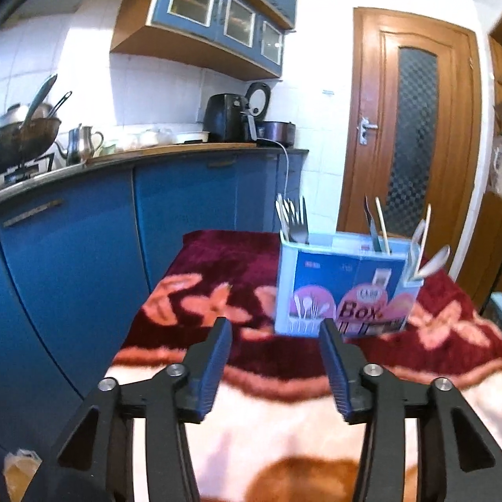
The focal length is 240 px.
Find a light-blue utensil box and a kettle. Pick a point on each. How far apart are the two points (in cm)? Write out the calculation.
Light-blue utensil box: pixel (337, 278), depth: about 25.0 cm
Kettle: pixel (85, 147), depth: about 61.7 cm
Gap across the image: about 90.0 cm
Depth gap = 61.7 - 25.0 = 36.7 cm
Total distance = sqrt(gap across the image^2 + depth gap^2) = sqrt(90.0^2 + 36.7^2) = 97.2 cm
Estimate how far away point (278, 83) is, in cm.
136.1
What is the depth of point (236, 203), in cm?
98.4
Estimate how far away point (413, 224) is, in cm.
138.7
